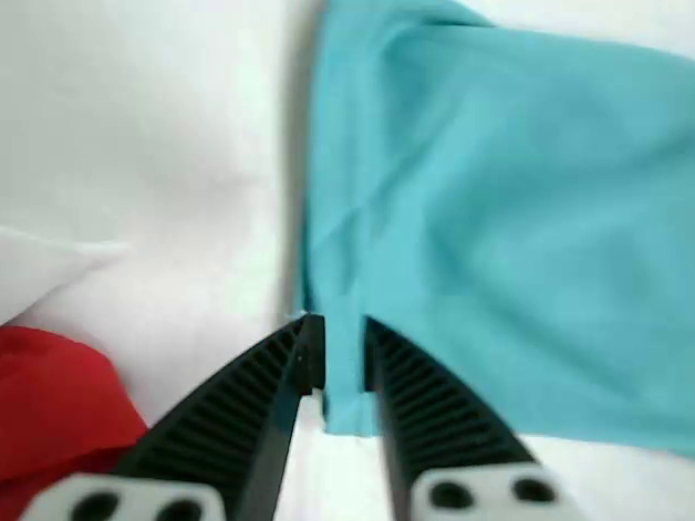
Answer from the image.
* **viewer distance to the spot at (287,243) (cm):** 18.4
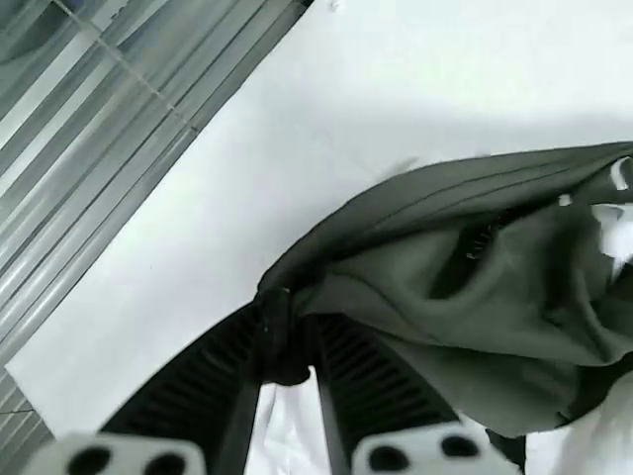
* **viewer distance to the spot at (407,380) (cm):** 9.5
